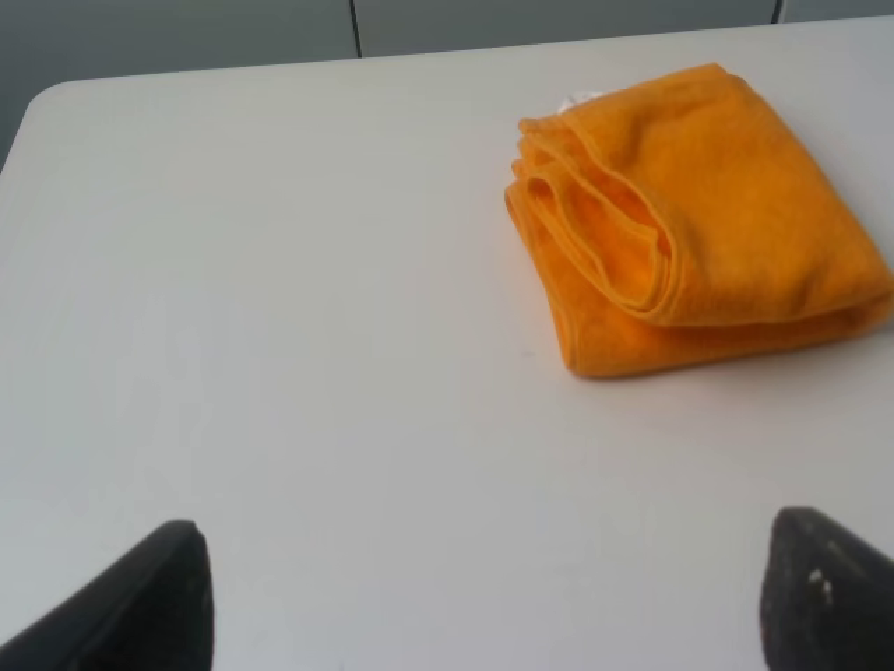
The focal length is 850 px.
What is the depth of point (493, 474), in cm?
42.7
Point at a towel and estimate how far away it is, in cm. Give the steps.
Position in the image: (699, 215)
Edges: (538, 275), (830, 184)
Span in pixels = √((830 − 538)² + (275 − 184)²) = 306 px
Physical span ≈ 16.6 cm
Distance from the camera = focal length × physical span ÷ span in pixels = 850 × 16.6 ÷ 306 = 46.1 cm
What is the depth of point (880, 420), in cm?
44.2
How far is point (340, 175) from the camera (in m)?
0.577
